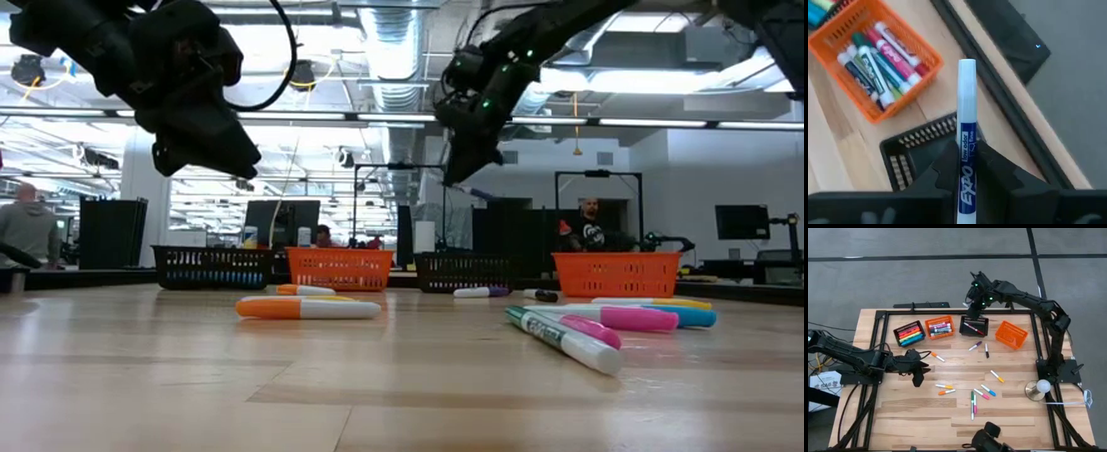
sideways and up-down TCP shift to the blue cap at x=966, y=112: 0 centimetres left / 2 centimetres up
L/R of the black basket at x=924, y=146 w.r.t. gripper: left
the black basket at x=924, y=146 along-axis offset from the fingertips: 14 centimetres
